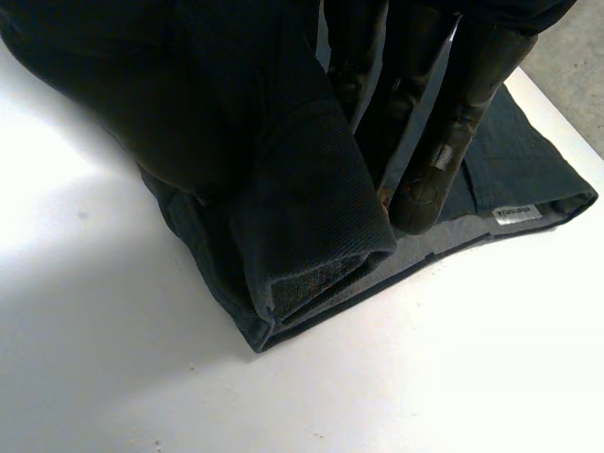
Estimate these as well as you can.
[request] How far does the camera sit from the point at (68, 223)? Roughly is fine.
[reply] around 22 cm
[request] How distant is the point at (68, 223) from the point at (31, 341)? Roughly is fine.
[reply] around 7 cm
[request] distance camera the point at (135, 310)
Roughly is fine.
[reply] around 21 cm
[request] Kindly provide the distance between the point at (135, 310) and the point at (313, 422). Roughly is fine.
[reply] around 12 cm
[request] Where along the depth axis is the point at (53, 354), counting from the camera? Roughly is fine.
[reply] around 19 cm
